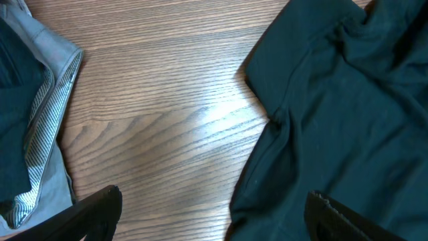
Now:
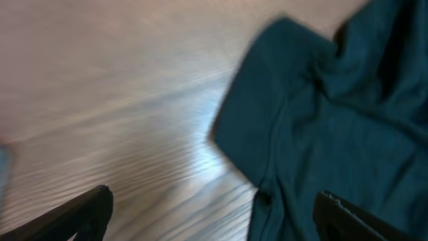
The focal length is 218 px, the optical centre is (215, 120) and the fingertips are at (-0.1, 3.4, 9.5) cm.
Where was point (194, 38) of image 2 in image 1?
out of view
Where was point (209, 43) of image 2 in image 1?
out of view
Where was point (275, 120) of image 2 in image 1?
[297, 68]
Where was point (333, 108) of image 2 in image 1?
[347, 69]
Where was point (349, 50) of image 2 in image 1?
[375, 20]
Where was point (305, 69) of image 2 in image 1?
[332, 31]
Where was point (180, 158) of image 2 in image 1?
[211, 87]
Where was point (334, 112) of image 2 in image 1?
[347, 72]
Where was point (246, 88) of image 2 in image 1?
[278, 38]
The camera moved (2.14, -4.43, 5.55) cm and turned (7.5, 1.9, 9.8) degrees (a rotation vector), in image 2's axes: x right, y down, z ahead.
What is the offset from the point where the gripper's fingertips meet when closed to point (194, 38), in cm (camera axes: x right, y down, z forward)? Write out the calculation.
Same point in image 1: out of view, so can't triangulate
Estimated depth ≈ 24.7 cm
Right of the camera = (x - centre x) * depth / focal length = (194 - 215) * 24.7 / 218 = -2.4 cm
Down from the camera = (y - centre y) * depth / focal length = (38 - 120) * 24.7 / 218 = -9.3 cm
Offset = (right, down, depth) - fingertips = (-2.4, -9.3, 24.7) - (-0.1, 3.4, 9.5) = (-2.3, -12.7, 15.2) cm
Is that point where the fingertips would close? no
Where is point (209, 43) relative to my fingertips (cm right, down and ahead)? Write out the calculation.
Same point in image 1: out of view, so can't triangulate
Estimated depth ≈ 24.9 cm
Right of the camera = (x - centre x) * depth / focal length = (209 - 215) * 24.9 / 218 = -0.7 cm
Down from the camera = (y - centre y) * depth / focal length = (43 - 120) * 24.9 / 218 = -8.8 cm
Offset = (right, down, depth) - fingertips = (-0.7, -8.8, 24.9) - (-0.1, 3.4, 9.5) = (-0.6, -12.2, 15.4) cm
Is that point where the fingertips would close? no
